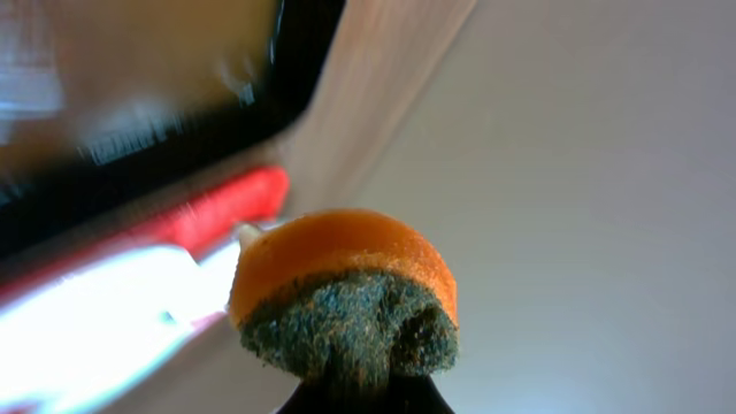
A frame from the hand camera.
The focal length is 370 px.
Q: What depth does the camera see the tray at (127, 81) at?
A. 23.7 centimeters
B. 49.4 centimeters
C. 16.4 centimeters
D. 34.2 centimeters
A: C. 16.4 centimeters
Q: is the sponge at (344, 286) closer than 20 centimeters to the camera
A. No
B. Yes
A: B. Yes
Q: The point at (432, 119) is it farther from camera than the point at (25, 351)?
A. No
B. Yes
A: B. Yes
